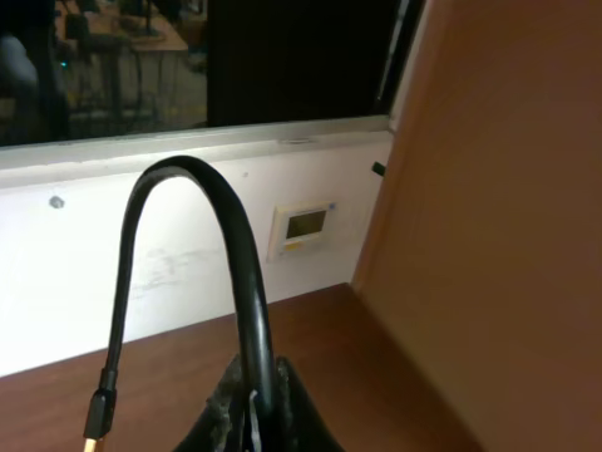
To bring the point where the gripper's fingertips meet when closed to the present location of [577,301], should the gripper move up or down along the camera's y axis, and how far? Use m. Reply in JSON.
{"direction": "down", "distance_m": 0.065}

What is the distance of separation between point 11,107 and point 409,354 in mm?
807

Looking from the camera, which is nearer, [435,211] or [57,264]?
[57,264]

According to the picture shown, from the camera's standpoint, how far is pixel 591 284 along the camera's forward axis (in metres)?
0.547

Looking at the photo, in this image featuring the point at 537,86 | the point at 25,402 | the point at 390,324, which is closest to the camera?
the point at 537,86

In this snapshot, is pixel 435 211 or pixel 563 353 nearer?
pixel 563 353

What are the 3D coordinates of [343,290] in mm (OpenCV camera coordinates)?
(96, 151, 964)

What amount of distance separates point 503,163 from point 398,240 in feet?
0.879

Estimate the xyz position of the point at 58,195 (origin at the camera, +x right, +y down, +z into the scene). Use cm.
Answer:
(-32.3, -4.1, 51.4)

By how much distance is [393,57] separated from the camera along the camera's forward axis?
74.5 cm

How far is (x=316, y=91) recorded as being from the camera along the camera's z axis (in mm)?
703

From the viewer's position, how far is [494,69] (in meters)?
0.609

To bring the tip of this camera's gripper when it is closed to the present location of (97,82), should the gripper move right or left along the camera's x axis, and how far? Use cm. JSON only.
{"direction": "left", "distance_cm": 26.6}

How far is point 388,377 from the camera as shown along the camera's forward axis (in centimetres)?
79.7

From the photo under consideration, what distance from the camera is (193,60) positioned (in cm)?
57.1

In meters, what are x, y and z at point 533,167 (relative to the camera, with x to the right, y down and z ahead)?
(0.318, -0.080, 0.586)

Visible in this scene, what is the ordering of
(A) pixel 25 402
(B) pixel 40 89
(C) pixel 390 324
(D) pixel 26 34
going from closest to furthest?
(D) pixel 26 34
(B) pixel 40 89
(A) pixel 25 402
(C) pixel 390 324

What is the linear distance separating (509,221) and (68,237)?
644 mm

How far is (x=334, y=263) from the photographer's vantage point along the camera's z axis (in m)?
0.911

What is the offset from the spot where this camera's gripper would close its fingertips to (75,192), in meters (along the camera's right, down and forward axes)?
(-0.295, -0.080, 0.429)

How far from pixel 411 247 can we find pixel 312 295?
252 mm

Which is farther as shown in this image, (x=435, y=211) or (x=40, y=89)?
(x=435, y=211)

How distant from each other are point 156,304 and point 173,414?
19.0 centimetres

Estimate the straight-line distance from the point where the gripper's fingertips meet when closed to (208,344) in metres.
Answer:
0.730

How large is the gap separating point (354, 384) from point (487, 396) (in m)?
0.222

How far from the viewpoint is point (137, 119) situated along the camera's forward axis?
57.8cm

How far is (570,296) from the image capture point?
1.876 ft
